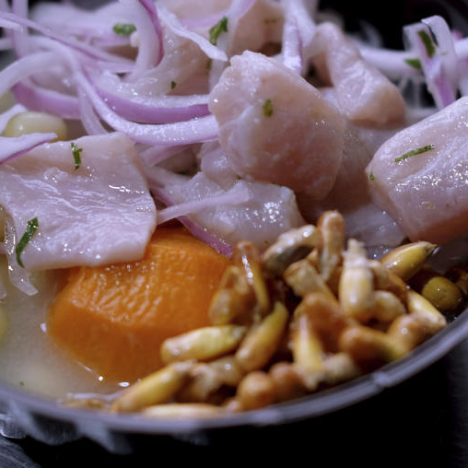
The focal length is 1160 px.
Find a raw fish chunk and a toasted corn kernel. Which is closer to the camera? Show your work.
Raw fish chunk: at (78, 203), depth ≈ 22.6 cm
Toasted corn kernel: at (202, 344), depth ≈ 19.8 cm
Compare the depths: 19.8 < 22.6
Closer to the camera: toasted corn kernel
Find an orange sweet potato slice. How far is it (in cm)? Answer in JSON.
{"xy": [135, 305], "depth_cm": 21.2}
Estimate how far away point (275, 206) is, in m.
0.220
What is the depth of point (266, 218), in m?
0.220
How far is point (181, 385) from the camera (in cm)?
19.3
